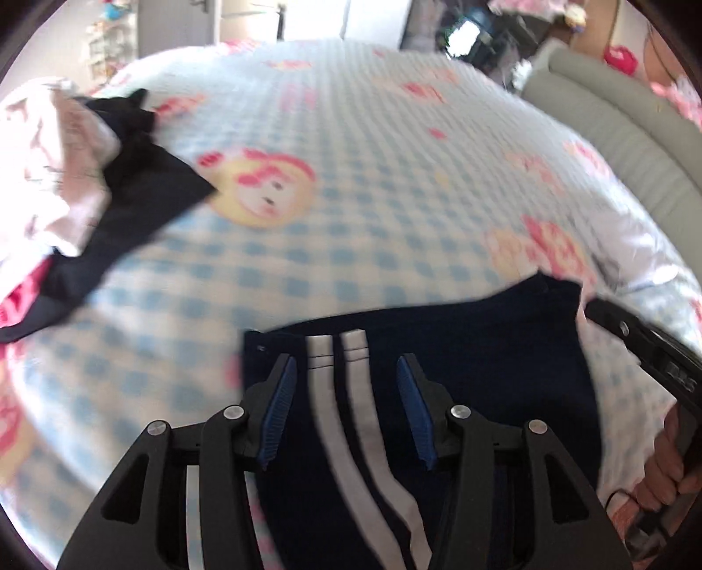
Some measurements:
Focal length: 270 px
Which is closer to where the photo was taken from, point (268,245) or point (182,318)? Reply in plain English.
I'd say point (182,318).
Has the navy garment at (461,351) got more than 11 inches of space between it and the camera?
nope
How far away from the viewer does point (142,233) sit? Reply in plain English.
The camera is 7.0 inches from point (142,233).
